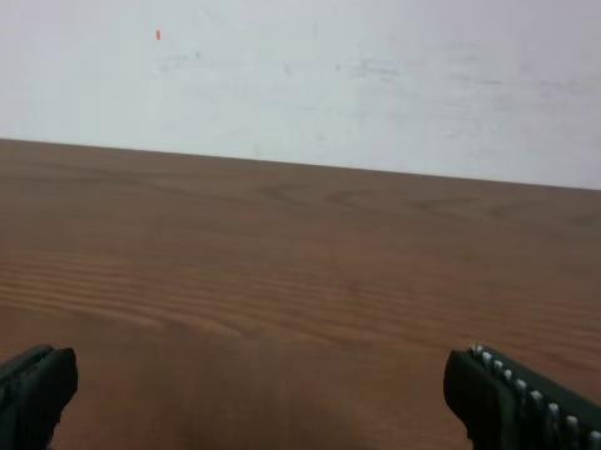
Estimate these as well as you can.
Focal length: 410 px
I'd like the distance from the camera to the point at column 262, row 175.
56.8 cm
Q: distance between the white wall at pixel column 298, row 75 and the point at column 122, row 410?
45.9 cm
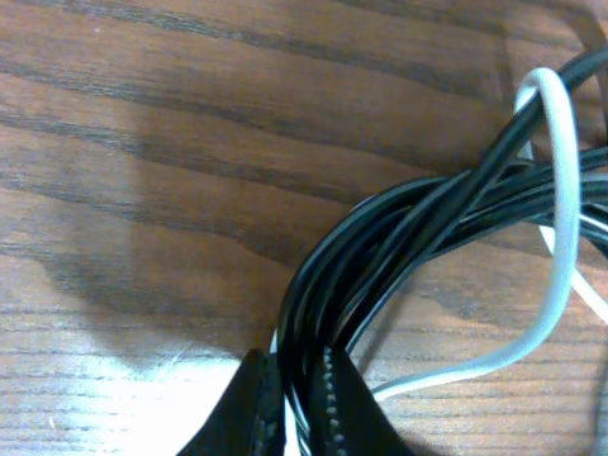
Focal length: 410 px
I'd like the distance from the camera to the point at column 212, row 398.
10.1 cm
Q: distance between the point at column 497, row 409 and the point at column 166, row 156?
10.9 cm
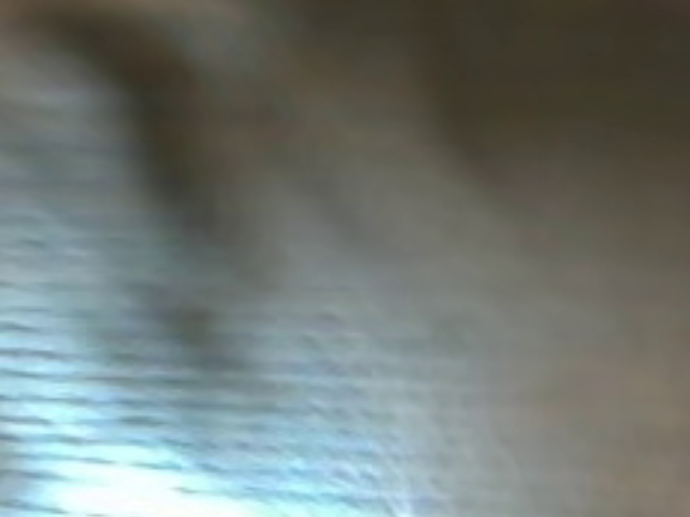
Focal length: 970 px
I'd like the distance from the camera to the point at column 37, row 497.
16.2 cm
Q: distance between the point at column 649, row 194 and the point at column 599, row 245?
1.0 cm
